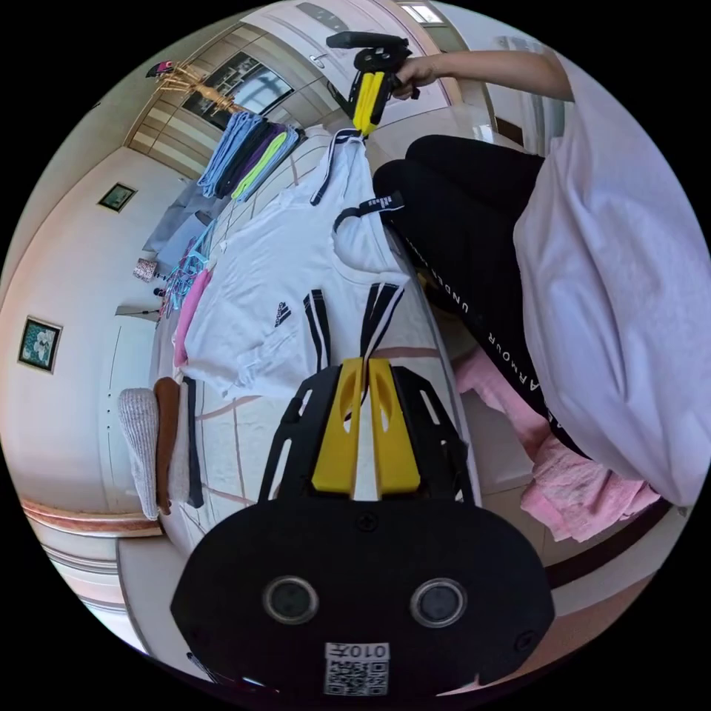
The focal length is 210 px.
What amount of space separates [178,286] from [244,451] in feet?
3.682

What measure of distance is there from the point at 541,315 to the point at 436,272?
0.599 ft

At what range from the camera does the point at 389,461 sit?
0.226ft

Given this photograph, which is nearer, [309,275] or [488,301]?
[488,301]

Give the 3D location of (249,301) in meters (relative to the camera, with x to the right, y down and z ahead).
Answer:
(-0.230, -0.132, 0.396)

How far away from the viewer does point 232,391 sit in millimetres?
331

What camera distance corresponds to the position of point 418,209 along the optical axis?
0.292m

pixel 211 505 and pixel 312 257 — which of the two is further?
pixel 211 505

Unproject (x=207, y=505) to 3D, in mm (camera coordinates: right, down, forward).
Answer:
(-436, 413, 421)

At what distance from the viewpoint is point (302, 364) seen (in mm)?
276

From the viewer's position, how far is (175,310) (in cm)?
85.9

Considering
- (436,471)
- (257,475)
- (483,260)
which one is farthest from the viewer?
(257,475)

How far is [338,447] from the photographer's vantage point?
74 millimetres

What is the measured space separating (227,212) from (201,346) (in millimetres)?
852

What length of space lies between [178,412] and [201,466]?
16.8 cm

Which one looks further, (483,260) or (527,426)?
(527,426)

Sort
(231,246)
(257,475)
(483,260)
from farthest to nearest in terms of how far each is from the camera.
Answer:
(231,246), (257,475), (483,260)

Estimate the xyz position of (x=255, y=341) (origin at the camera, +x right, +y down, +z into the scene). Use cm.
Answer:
(-18.9, -3.9, 35.4)

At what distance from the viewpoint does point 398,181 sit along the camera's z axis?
1.016 ft

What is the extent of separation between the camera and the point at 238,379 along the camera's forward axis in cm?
32.4

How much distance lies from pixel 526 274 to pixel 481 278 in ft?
0.232

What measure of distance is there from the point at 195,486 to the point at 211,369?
364 mm

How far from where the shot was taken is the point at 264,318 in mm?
352
